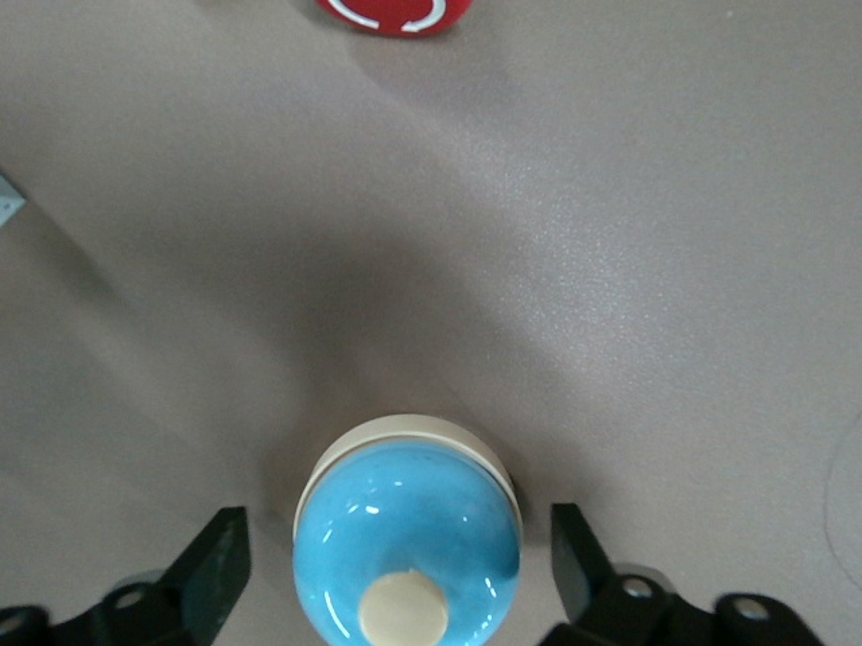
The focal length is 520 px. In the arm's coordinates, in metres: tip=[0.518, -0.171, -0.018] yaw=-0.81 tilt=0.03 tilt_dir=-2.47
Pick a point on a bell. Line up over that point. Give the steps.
Bell: pixel (408, 539)
Spot straight below the gripper: (399, 514)
Offset right in the picture ~ 0.005 m
Offset up in the picture ~ 0.020 m, after correcting for the viewing angle (in raw pixels, the point is below the landing spot)
Picture right, in the arm's axes = (cos(yaw), sin(yaw)) = (cos(-0.81), sin(-0.81)) = (0.689, -0.724)
Picture up, in the arm's axes = (-sin(yaw), cos(yaw)) = (0.724, 0.689)
Move = offset right * picture right + offset up * picture up = 0.005 * (0.689, -0.724) + 0.020 * (0.724, 0.689) = (0.018, 0.010) m
New position = tip + move = (0.518, -0.171) + (0.018, 0.010) = (0.536, -0.161) m
Distance to move = sqrt(0.018**2 + 0.010**2) = 0.021 m
Lined up already (within 0.02 m)? 0.021 >= 0.02, so no
